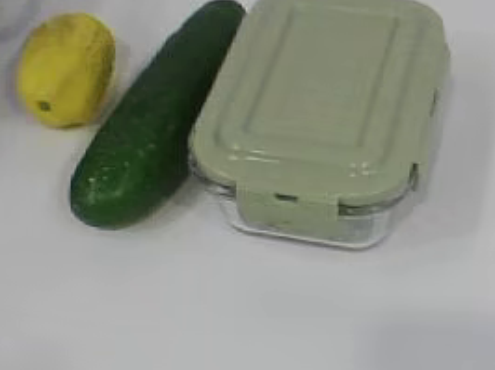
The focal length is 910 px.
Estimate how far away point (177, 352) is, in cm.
41.0
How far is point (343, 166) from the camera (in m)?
0.391
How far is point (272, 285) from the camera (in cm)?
43.0
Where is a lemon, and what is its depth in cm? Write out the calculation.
Location: (66, 71)
Endpoints: (65, 13), (65, 127)
Span in pixels = 127 - 13 = 114 px
Real span ~ 5.9 cm
Depth = focal length * real span / span in pixels = 910 * 5.9 / 114 = 47.1 cm
